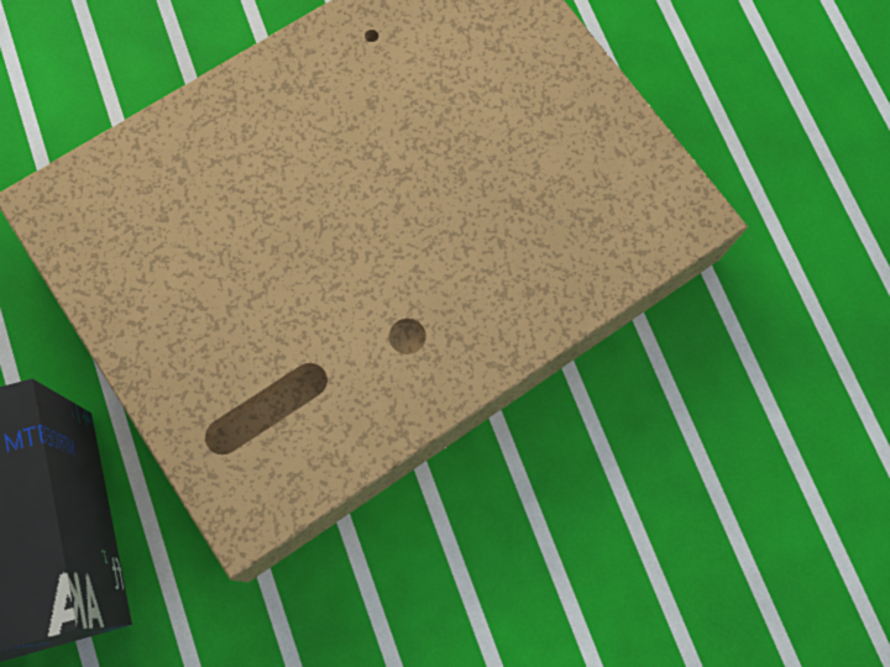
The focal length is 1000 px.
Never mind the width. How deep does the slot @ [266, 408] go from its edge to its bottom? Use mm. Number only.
9
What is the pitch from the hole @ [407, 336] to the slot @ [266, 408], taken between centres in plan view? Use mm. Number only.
41
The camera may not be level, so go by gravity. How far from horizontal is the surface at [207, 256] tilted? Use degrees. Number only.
0
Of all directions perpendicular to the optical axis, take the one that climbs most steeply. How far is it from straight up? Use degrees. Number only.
75
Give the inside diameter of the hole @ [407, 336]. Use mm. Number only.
10
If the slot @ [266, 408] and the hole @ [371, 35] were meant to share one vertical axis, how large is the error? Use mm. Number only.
111
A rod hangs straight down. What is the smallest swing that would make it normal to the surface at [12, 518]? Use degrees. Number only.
0
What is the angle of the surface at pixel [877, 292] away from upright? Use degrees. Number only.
90
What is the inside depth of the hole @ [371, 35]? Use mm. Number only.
4
